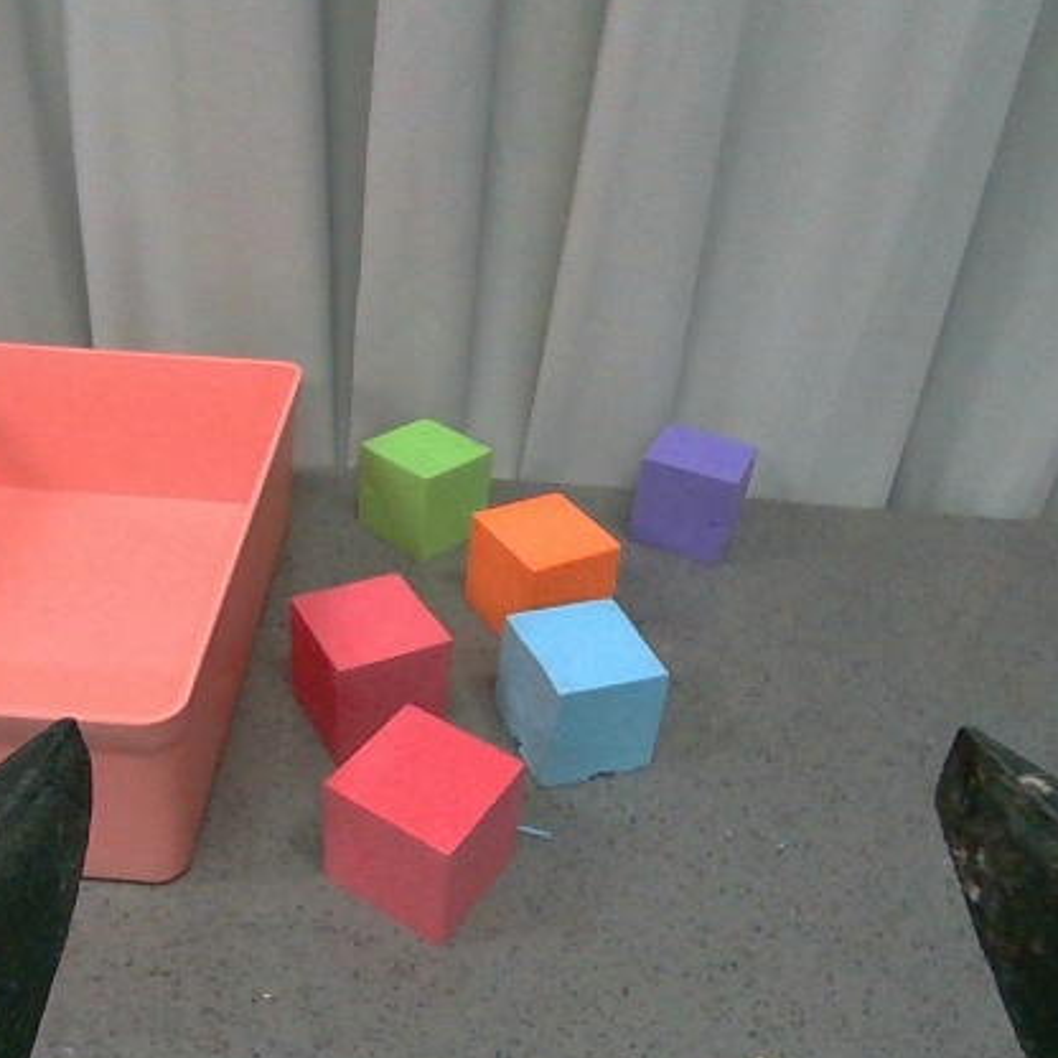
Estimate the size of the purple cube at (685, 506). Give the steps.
Physical size: about 7.9 cm
Opposite edges: (672, 549), (709, 433)
Size in pixels = sqrt((709 - 672)^2 + (549 - 433)^2) = 122 px
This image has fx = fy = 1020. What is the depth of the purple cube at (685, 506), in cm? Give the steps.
Depth = focal length * physical size / size in pixels = 1020 * 7.9 / 122 = 66.0 cm
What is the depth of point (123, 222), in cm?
65.5
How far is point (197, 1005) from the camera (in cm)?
37.7
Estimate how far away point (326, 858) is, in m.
0.42
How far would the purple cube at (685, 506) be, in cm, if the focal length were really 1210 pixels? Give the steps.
Depth = focal length * physical size / size in pixels = 1210 * 7.9 / 122 = 78.4 cm
